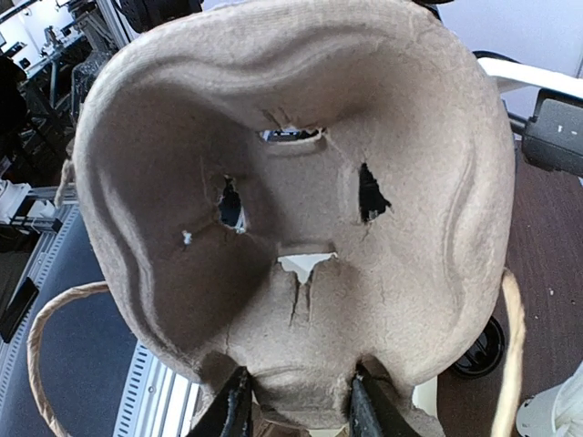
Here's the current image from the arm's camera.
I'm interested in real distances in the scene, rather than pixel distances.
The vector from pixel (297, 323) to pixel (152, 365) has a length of 42.5 cm.
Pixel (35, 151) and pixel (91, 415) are 325.1 cm apart.
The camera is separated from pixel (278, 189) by 10.7 cm.
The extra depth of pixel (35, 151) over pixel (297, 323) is 226.5 cm.
